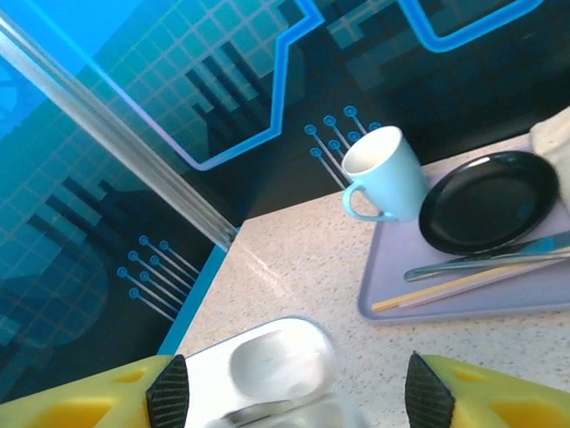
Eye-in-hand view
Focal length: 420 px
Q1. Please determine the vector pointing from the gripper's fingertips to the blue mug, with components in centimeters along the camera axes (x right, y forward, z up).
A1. (10.9, 39.9, 8.3)

